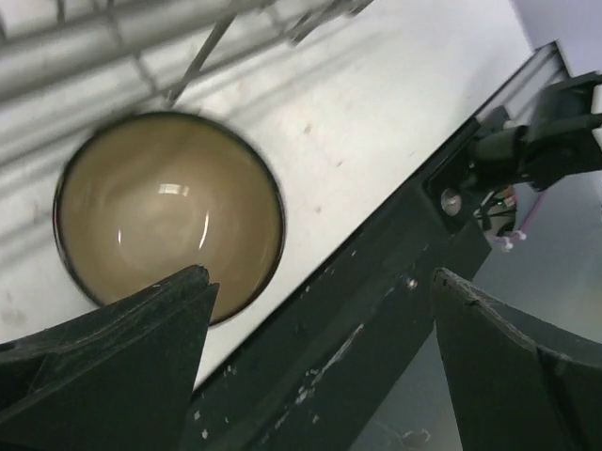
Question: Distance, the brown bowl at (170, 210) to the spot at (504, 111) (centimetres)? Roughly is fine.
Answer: Approx. 45 centimeters.

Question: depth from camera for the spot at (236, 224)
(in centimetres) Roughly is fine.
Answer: Approx. 28 centimeters.

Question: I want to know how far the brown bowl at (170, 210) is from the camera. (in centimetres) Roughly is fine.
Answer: Approx. 28 centimeters.

